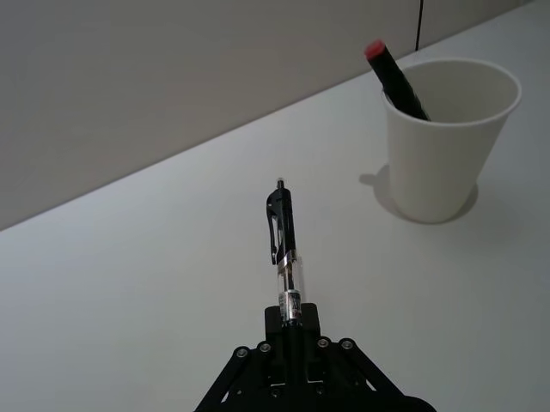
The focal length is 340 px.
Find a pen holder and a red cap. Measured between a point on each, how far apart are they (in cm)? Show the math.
Pen holder: pixel (448, 136), depth ~ 24.3 cm
Red cap: pixel (375, 49), depth ~ 25.6 cm
Difference across the image ~ 8.5 cm
Depth difference = 25.6 - 24.3 = 1.3 cm
Straight-line distance = sqrt(difference across the image**2 + depth difference**2) = sqrt(8.5**2 + 1.3**2) = 8.6 cm
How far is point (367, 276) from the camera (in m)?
0.29
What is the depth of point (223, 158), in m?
0.41
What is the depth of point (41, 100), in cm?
34.8
